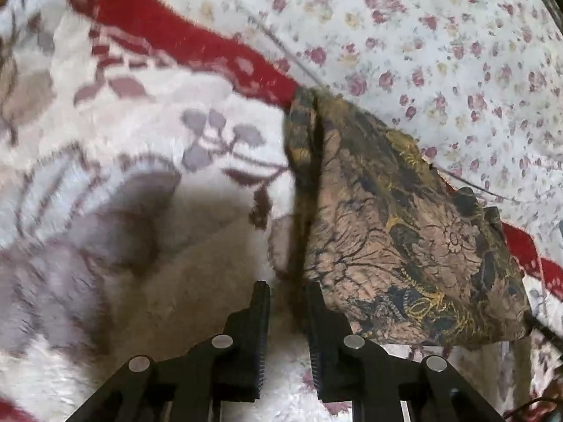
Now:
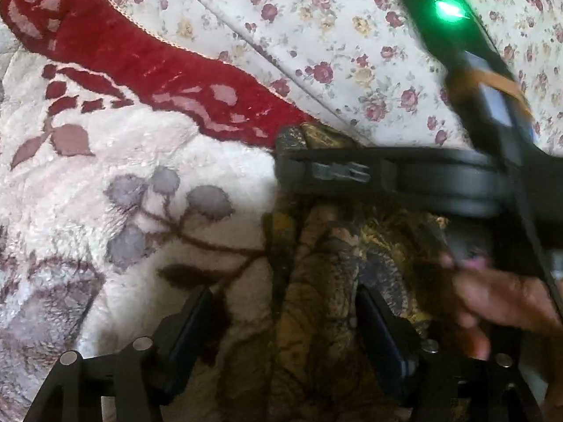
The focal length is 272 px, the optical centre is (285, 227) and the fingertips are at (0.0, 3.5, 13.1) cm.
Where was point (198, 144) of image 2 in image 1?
[234, 99]
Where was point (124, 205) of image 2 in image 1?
[195, 128]
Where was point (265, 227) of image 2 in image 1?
[287, 153]
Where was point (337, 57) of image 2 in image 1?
[330, 44]
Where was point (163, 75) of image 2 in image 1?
[194, 46]
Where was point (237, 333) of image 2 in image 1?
[276, 214]
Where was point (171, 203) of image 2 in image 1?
[222, 132]
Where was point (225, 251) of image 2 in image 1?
[263, 164]
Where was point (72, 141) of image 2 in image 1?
[129, 88]
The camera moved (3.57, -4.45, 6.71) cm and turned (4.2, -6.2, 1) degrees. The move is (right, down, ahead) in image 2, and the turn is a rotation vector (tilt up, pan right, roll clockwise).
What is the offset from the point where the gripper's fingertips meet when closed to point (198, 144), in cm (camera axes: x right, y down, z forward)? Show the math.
In image 1: (234, 99)
Lens distortion: large, but it has little effect on this depth
With the camera's turn undone = (234, 99) rotated by (-4.2, 6.2, -1) degrees = (263, 125)
Parallax in x = 263 − 198 = 65 px
Pixels from centre = 263 − 285 = -22 px
Depth = (focal length × move right − pixels from centre × move ahead) / parallax = (272 × 3.57 − (-22) × 6.71) / 65 = (971.04 − (-147.62)) / 65 = 1118.66 / 65 = 17.2 cm
Right of the camera ≈ -5.9 cm
Down from the camera ≈ -5.6 cm
From the fingertips = (right, down, depth) − fingertips = (-5.9, -5.6, 17.2) − (0.0, 3.5, 13.1) = (-5.9, -9.1, 4.1) cm
If I closed now, would that point be between the fingertips? no
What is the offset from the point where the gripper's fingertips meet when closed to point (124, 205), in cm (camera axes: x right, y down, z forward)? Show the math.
In image 1: (195, 128)
Lens distortion: too large to triangulate
Depth ≈ 12.1 cm
Right of the camera ≈ -8.2 cm
Down from the camera ≈ -1.1 cm
From the fingertips = (right, down, depth) − fingertips = (-8.2, -1.1, 12.1) − (0.0, 3.5, 13.1) = (-8.2, -4.6, -1.0) cm
If I closed now, would that point be between the fingertips? no
